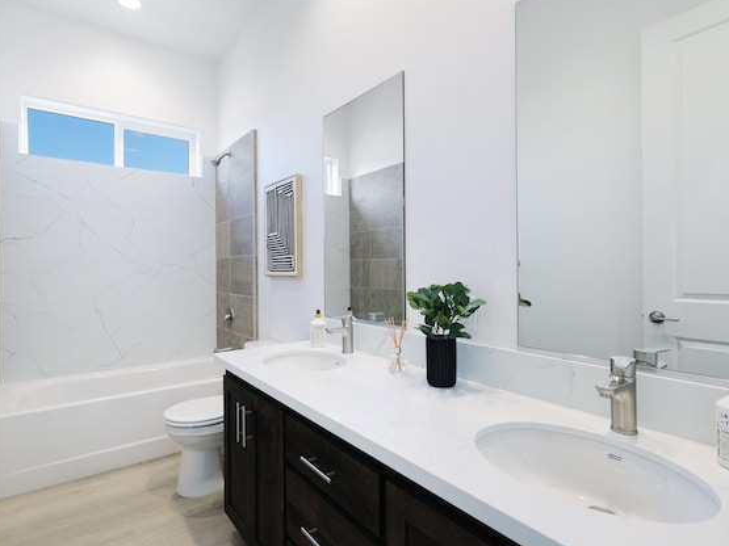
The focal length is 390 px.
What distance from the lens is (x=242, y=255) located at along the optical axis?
3042 millimetres

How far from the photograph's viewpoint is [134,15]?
2.82m

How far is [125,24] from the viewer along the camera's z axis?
9.60 feet

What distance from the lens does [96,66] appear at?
296 centimetres

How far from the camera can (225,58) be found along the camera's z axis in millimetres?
3376

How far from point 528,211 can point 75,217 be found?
3225mm

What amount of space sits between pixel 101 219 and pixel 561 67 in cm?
326

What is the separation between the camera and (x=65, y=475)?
2.29 meters

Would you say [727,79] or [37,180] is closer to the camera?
[727,79]

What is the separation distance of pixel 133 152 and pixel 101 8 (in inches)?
40.4

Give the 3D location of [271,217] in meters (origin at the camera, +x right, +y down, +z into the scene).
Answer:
(-0.64, -0.38, 2.62)

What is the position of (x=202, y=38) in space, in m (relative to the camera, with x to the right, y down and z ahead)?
(-1.34, -1.94, 3.16)

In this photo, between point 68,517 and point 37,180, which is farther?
point 37,180

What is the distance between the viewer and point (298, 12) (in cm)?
234

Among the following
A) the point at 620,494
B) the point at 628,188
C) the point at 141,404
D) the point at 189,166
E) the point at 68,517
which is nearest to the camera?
the point at 620,494

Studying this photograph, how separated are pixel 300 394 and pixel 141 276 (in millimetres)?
2603

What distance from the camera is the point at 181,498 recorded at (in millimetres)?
2122

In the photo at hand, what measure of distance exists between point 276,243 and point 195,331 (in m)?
1.49

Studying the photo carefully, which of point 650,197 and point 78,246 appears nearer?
point 650,197

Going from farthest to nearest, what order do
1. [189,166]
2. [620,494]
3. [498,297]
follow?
1. [189,166]
2. [498,297]
3. [620,494]

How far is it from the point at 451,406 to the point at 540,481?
0.27m

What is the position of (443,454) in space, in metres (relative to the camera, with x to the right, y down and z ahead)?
(0.16, 0.38, 0.82)

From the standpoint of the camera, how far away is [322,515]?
3.54 ft
